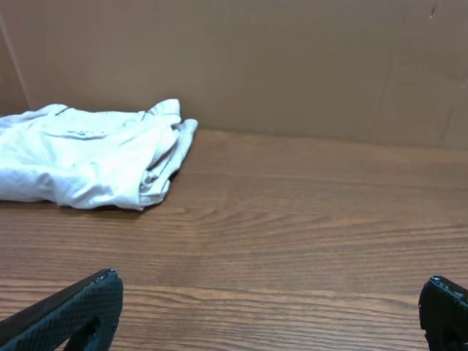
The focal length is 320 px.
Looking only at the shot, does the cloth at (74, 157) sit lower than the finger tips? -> Nope.
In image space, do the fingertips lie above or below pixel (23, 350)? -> The fingertips appear above pixel (23, 350) in the photo.
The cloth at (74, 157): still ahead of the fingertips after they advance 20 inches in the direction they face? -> Nope.
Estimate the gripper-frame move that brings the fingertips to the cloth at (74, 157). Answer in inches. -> Go 10.0 inches left, 3.3 inches down and 11.8 inches forward.
